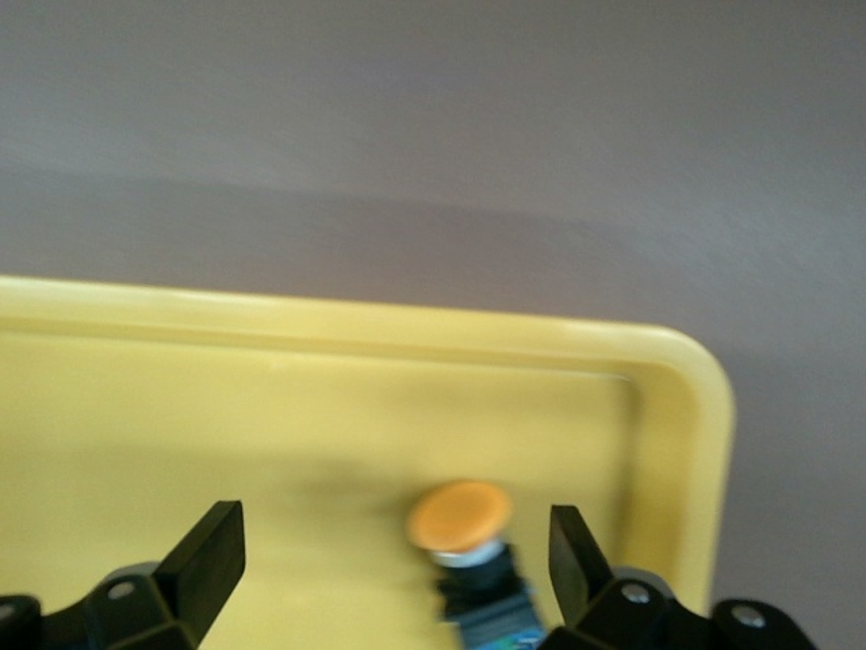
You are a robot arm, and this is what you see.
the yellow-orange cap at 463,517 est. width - 4.1 cm.
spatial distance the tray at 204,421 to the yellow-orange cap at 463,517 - 11.1 cm.
